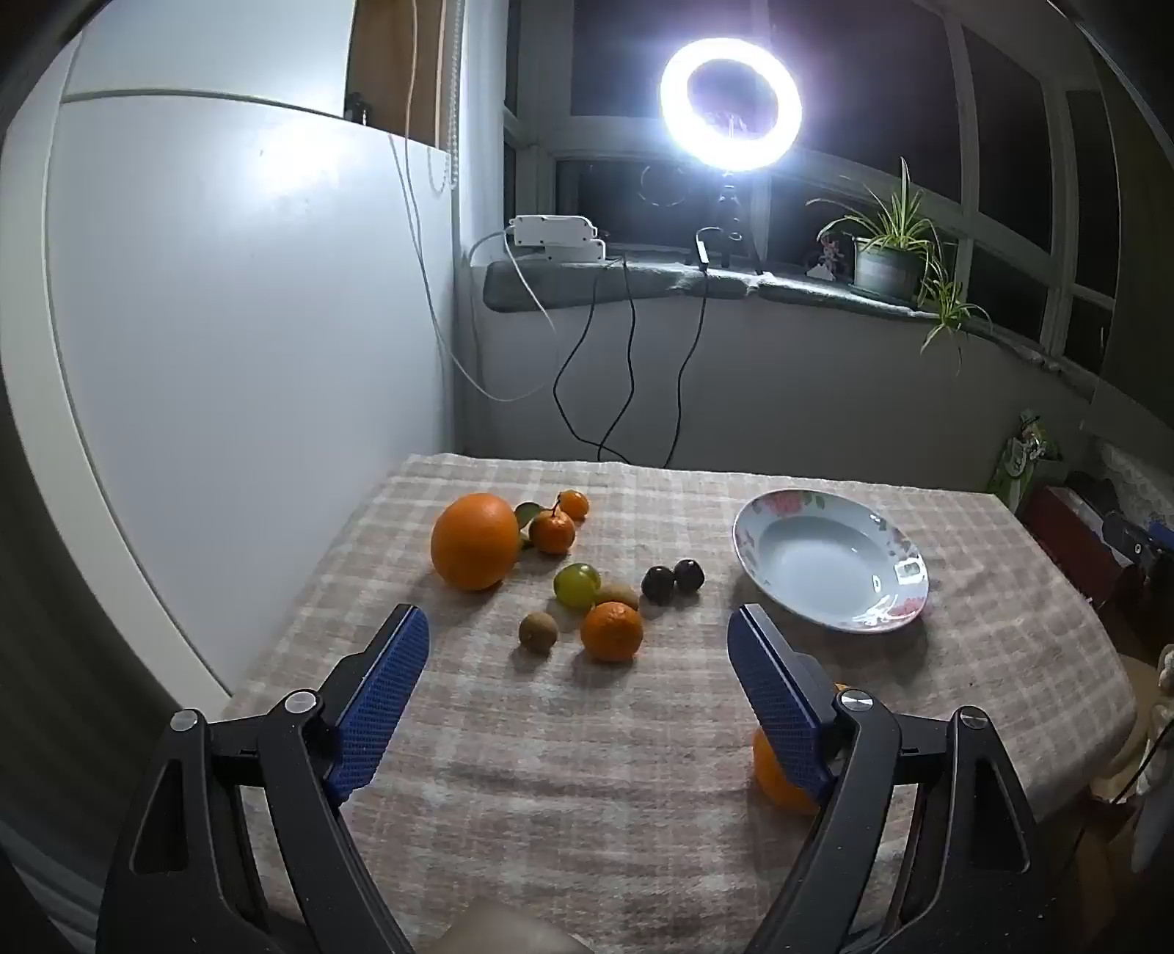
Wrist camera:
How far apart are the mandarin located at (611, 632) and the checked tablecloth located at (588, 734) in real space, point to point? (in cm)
6.6 cm or so.
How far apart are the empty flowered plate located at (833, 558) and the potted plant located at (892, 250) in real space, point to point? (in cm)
64.6 cm or so.
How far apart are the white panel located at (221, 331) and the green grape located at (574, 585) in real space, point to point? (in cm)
31.4 cm or so.
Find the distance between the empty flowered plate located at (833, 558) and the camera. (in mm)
I'd estimate 353 mm.
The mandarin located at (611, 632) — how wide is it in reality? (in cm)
It measures about 4.0 cm.
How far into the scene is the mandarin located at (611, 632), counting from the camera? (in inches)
Estimated at 10.6 in.
